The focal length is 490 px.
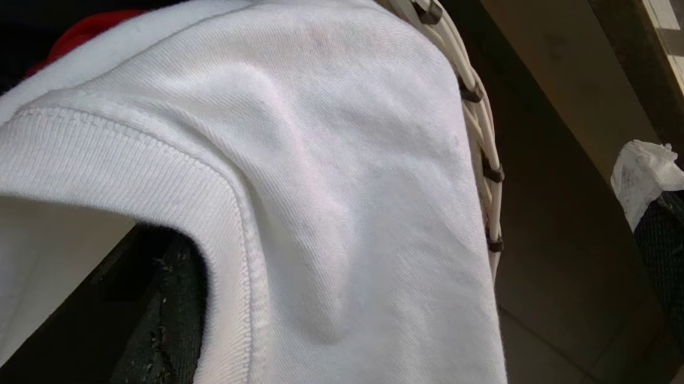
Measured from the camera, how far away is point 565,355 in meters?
0.949

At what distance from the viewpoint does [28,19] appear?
0.159 m

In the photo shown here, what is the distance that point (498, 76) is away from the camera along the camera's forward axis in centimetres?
60.4

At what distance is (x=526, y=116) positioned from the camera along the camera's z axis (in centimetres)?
64.7

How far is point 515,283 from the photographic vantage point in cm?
80.1
